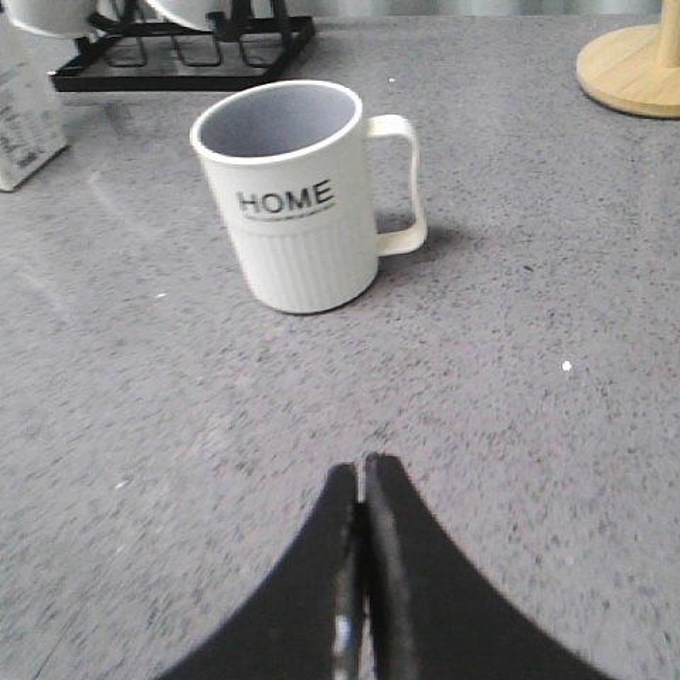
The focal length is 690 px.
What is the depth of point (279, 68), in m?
0.596
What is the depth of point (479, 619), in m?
0.069
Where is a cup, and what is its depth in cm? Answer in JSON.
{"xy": [301, 169], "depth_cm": 28.7}
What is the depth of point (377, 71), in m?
0.571
